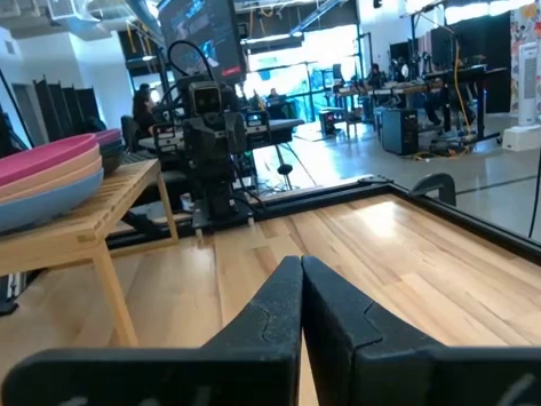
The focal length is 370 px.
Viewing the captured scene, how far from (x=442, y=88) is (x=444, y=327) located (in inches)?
192.72

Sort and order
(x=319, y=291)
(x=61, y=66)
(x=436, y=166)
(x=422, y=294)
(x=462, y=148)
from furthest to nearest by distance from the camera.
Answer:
(x=61, y=66)
(x=462, y=148)
(x=436, y=166)
(x=422, y=294)
(x=319, y=291)

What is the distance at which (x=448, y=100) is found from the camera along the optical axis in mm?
4602

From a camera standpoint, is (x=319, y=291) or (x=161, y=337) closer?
(x=319, y=291)

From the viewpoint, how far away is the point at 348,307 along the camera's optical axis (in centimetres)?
7.3

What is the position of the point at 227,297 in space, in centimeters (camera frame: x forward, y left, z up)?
(49.6, 5.8, -12.7)

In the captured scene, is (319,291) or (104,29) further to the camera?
(104,29)

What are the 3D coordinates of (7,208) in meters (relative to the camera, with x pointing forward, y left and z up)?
(0.306, 0.220, -0.005)

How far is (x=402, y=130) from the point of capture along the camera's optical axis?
4.567 m

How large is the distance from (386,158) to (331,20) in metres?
2.176

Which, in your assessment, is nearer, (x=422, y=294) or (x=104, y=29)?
(x=422, y=294)

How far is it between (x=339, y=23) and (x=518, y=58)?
2.303 meters

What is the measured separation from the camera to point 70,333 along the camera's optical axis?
1.552 ft

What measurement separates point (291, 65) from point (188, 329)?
5.247 metres

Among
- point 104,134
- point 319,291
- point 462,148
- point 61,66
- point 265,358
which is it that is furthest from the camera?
point 61,66

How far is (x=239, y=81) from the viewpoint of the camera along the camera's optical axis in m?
1.106

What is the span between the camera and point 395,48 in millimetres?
5078

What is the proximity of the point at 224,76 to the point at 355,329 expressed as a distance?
1177mm

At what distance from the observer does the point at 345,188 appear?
2.796 feet

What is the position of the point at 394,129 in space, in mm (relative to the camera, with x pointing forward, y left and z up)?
(4725, -1575, 931)

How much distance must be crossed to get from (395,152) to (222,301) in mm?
4705

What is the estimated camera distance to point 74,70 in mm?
4770

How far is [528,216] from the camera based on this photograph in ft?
8.138
